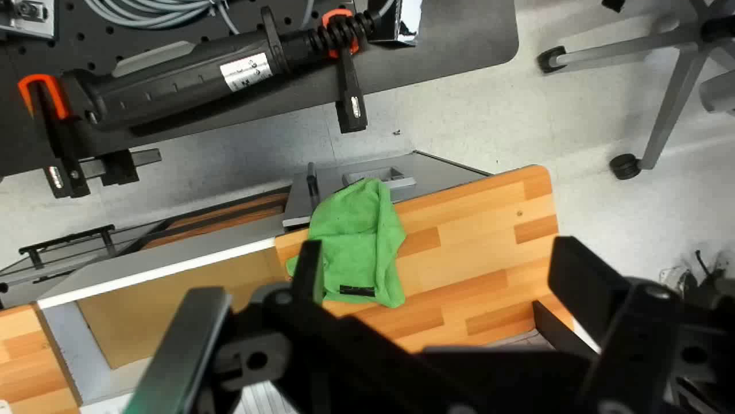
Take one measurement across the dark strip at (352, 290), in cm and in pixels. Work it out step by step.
Real size ≈ 4.9 cm
Edge pixels: (339, 289), (375, 292)
Size in pixels = √((375 − 339)² + (292 − 289)²) = 36 px
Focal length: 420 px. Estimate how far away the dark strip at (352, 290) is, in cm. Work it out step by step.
Distance from the camera = focal length × real size ÷ size in pixels = 420 × 4.9 ÷ 36 = 57.2 cm
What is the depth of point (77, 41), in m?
0.370
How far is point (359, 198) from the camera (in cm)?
56.9
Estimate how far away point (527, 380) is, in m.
0.087
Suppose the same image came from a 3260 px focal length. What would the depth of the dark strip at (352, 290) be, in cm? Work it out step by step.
Distance from the camera = focal length × real size ÷ size in pixels = 3260 × 4.9 ÷ 36 = 443.7 cm
